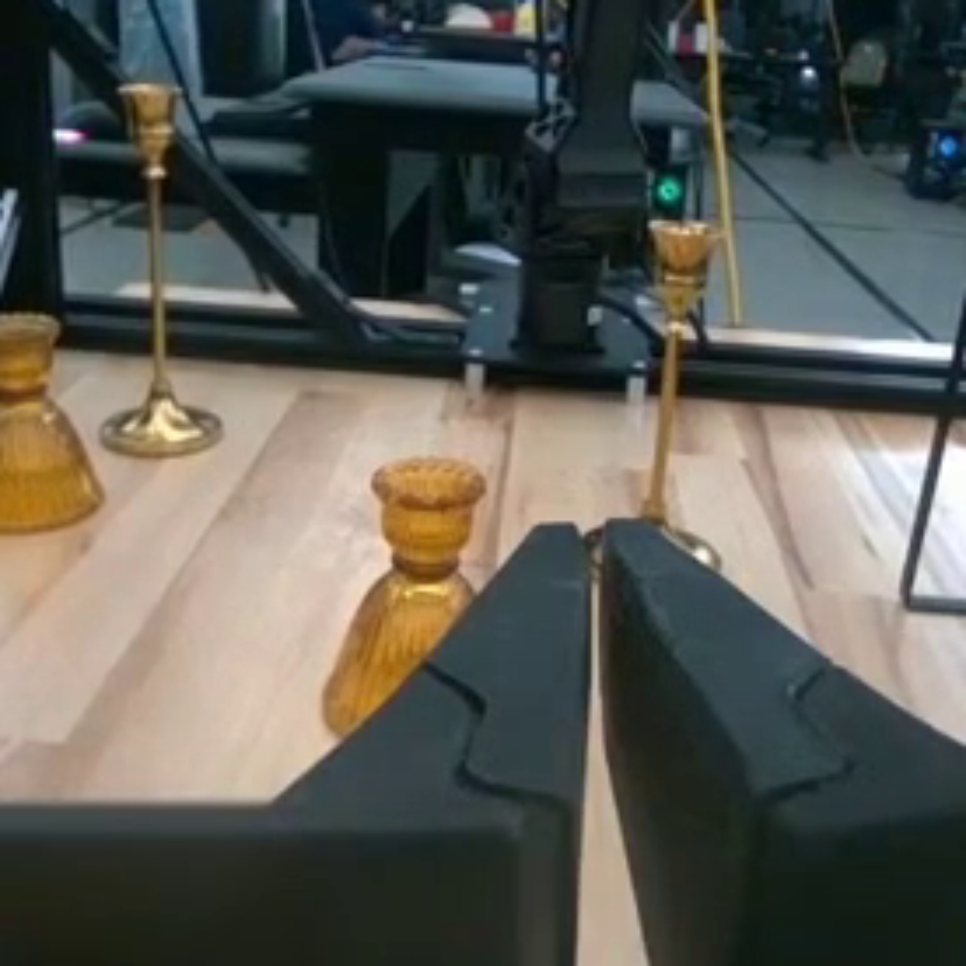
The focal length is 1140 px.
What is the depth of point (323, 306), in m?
0.763
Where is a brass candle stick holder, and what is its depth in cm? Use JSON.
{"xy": [687, 243], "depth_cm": 47.6}
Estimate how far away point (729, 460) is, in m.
0.663
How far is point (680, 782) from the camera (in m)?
0.076
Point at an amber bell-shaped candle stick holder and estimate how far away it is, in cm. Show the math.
Position in the image: (26, 491)
Edge pixels: (29, 316), (29, 530)
Size in pixels = 530 - 316 = 214 px
True size ~ 9.9 cm
Distance from the camera = focal length * true size / size in pixels = 1140 * 9.9 / 214 = 52.7 cm
